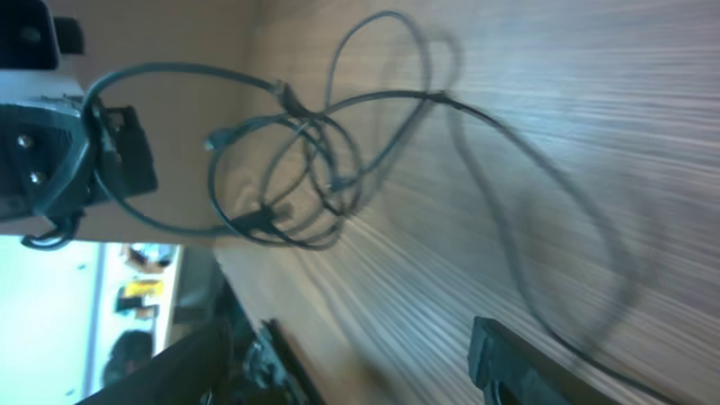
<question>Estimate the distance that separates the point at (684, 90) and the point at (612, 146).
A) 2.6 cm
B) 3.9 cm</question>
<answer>B</answer>
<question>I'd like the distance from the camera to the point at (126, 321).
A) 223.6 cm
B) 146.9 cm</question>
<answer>A</answer>
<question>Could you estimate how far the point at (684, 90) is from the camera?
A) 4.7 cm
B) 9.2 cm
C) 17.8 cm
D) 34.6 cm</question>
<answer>C</answer>
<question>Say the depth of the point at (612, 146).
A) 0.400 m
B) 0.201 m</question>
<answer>B</answer>
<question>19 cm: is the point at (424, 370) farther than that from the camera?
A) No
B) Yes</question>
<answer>B</answer>
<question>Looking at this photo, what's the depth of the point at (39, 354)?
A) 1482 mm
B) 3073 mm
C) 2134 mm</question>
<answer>C</answer>
